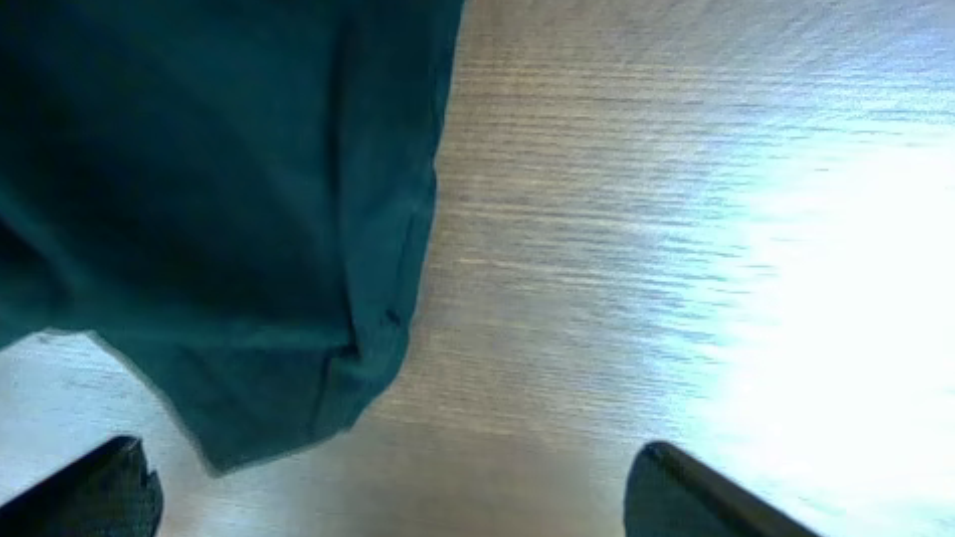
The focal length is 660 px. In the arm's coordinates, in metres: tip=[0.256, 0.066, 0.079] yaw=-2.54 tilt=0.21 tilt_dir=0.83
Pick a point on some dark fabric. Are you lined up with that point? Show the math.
Dark fabric: at (103, 73)
Going straight down, the gripper lands at: (463, 210)
Offset right in the image ~ -0.101 m
Offset up in the image ~ 0.032 m
Image right, in the arm's axes = (cos(yaw), sin(yaw)) = (cos(-2.54), sin(-2.54)) = (-0.824, -0.566)
Image up, in the arm's axes = (-sin(yaw), cos(yaw)) = (0.566, -0.824)
Move = offset right * image right + offset up * image up = -0.101 * (-0.824, -0.566) + 0.032 * (0.566, -0.824) = (0.101, 0.031) m
Target = tip + move = (0.256, 0.066) + (0.101, 0.031) = (0.357, 0.097) m
Distance to move = sqrt(0.101**2 + 0.031**2) = 0.106 m
Lined up (within 0.02 m)? 0.106 >= 0.02, so no
